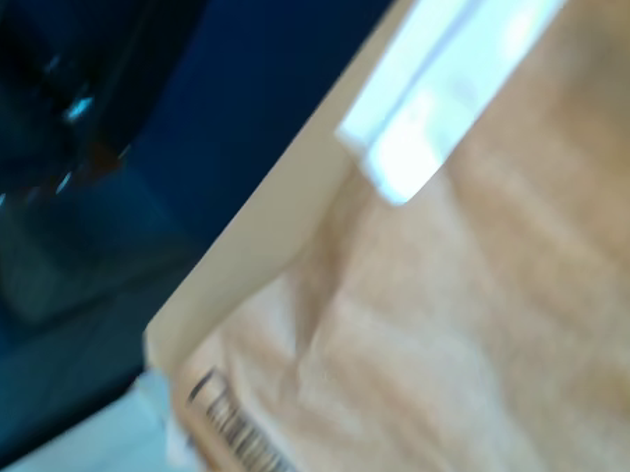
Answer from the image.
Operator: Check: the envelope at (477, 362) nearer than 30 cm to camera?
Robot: No
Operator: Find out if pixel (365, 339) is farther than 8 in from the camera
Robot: Yes
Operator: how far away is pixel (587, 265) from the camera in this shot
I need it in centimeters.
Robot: 31.4 cm
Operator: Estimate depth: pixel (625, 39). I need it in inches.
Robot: 11.1 in
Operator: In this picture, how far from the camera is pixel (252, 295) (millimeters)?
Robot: 426 mm
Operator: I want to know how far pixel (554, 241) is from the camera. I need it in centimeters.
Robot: 31.8 cm
